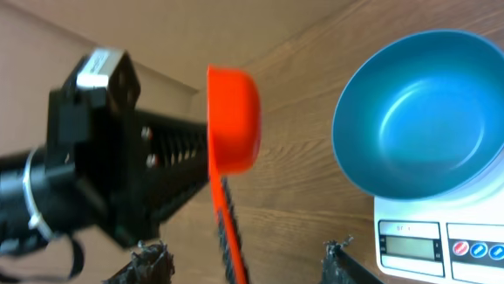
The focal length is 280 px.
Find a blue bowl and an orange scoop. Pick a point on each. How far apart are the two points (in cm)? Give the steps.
Blue bowl: pixel (425, 114), depth ≈ 31.2 cm
Orange scoop: pixel (234, 106), depth ≈ 13.6 cm
Offset across the image ≈ 20.3 cm
Depth offset = 31.2 - 13.6 = 17.6 cm
Distance = √(offset across the image² + depth offset²) = √(20.3² + 17.6²) = 26.9 cm
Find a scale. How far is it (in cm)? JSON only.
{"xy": [453, 238], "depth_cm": 28.3}
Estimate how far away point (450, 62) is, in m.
0.279
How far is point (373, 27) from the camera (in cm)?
45.0
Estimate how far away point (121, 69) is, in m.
0.208
